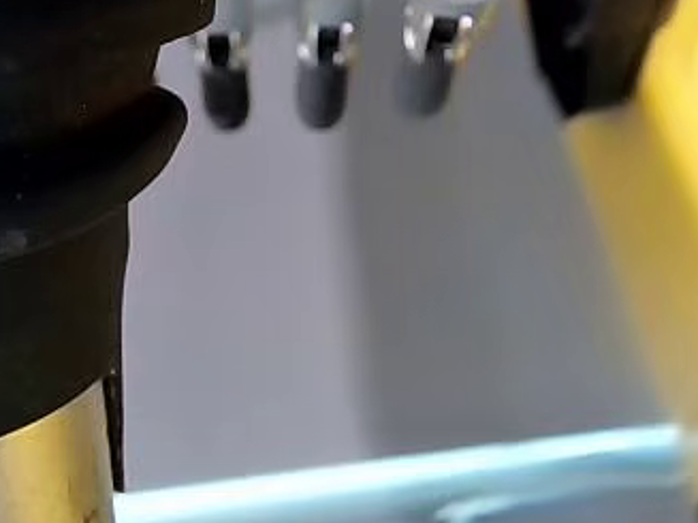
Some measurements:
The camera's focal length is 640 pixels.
Query: i need the depth for the spot at column 3, row 485
Measure in millimetres. Tell me briefly.
Result: Estimated at 74 mm.
Query: Which one is less deep in the scene, the spot at column 436, row 86 or the spot at column 112, row 205? Answer in a sentence.
Result: Pretty sure it's the spot at column 112, row 205.
Query: What's the range from the camera to the spot at column 26, row 513 (millimetres)? Tell me briefly.
Result: Maybe 77 mm.
Query: what's the real distance the spot at column 112, row 205 to the spot at column 3, row 485
Measure in millimetres. Answer in a sentence.
Result: They're about 37 mm apart.
Query: I'd like the distance from the camera to the spot at column 92, row 97. Measure in millimetres. Answer in a sentence.
Result: That's 63 mm.
Query: What distance separates the spot at column 33, row 191 from the camera (millimetres)? Tell me briefly.
Result: Somewhere near 59 mm.
Query: What is the Euclidean distance between the spot at column 33, row 191 and the spot at column 26, row 513 (millimetres)? Answer in a sentence.
Result: I'd say 43 mm.
